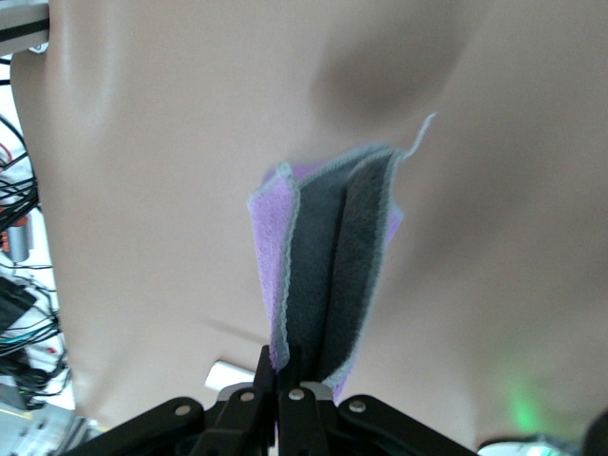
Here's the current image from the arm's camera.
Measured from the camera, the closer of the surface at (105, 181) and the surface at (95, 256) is the surface at (105, 181).
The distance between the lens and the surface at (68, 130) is 465 mm.
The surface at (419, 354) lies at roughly 629 mm from the camera.
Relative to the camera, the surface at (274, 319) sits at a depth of 137 mm.
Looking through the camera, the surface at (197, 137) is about 440 mm away.
